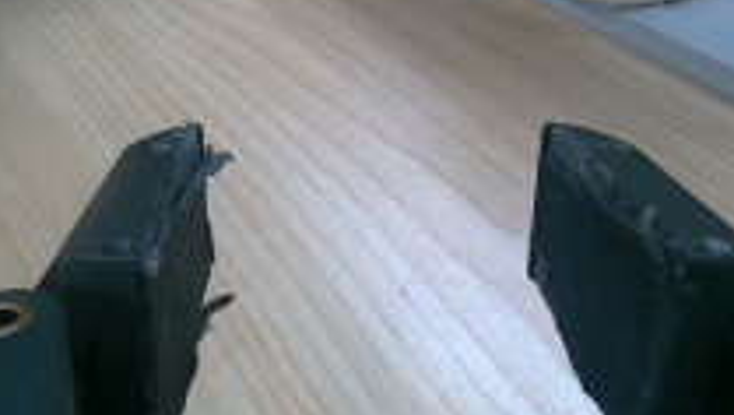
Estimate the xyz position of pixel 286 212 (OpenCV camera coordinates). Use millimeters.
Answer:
(-25, 1, 232)

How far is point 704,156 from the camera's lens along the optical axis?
0.21 metres

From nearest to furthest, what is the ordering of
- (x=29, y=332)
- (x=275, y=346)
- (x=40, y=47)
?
(x=29, y=332)
(x=275, y=346)
(x=40, y=47)

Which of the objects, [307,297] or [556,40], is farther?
[556,40]

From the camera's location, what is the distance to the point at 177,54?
282 millimetres

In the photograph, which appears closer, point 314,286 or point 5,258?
point 314,286

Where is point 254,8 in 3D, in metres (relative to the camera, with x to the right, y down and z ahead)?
(-0.044, -0.077, 0.287)

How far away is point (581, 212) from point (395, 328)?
0.382ft

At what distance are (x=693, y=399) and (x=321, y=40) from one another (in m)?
0.21

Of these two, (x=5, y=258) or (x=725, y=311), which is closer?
(x=725, y=311)

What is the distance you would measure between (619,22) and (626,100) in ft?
0.08

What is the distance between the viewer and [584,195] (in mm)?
92

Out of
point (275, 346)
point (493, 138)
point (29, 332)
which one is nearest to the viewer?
point (29, 332)

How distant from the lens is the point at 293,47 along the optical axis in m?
0.27

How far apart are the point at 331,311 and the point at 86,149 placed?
0.12 metres

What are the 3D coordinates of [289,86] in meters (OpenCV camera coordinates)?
(-0.027, -0.042, 0.261)

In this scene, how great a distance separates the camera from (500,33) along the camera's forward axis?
25.3cm

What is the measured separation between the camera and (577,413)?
184 millimetres

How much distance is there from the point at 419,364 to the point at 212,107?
11.9cm

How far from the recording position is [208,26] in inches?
11.29

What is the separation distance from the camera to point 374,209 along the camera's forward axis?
226mm

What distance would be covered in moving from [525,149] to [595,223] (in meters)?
0.14

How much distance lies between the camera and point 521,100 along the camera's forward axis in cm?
23.6
